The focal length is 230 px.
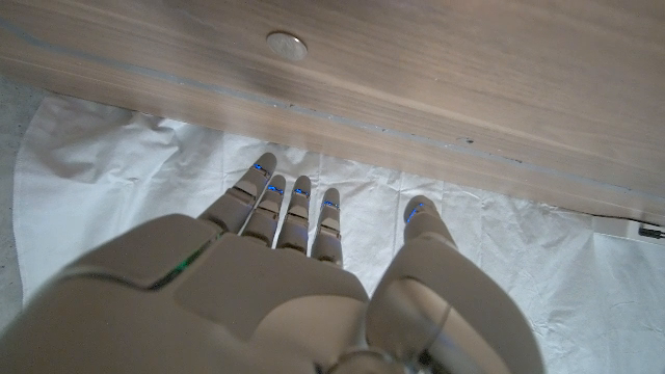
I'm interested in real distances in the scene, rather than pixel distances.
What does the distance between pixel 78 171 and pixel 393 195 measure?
1.936ft

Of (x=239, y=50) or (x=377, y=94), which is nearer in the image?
(x=239, y=50)

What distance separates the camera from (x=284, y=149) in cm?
50.1

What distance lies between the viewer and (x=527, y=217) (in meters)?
0.60

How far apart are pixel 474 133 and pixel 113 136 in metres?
0.55

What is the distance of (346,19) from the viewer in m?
0.11

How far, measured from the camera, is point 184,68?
200 millimetres

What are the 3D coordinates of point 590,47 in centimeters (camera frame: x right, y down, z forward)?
(11.1, -5.7, 9.7)

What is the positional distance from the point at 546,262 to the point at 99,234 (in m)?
1.01

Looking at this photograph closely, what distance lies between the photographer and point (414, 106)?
0.19 metres

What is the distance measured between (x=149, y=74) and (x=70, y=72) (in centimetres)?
14.0

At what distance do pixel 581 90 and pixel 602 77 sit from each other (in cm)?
1.4

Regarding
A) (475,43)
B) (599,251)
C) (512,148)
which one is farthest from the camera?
(599,251)

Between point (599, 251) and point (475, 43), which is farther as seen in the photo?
point (599, 251)

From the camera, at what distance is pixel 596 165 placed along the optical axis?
242mm

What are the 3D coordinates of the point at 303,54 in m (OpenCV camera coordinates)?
(-0.015, -0.079, 0.142)

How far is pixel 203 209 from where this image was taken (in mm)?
481

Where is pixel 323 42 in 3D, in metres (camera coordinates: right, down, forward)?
(-0.002, -0.077, 0.127)

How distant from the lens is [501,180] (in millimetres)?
421

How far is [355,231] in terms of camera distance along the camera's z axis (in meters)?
0.52

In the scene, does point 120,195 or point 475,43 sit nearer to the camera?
point 475,43

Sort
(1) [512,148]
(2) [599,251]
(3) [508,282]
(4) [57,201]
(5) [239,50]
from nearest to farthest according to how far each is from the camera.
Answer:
(5) [239,50] → (1) [512,148] → (4) [57,201] → (3) [508,282] → (2) [599,251]

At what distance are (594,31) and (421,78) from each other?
7.2cm
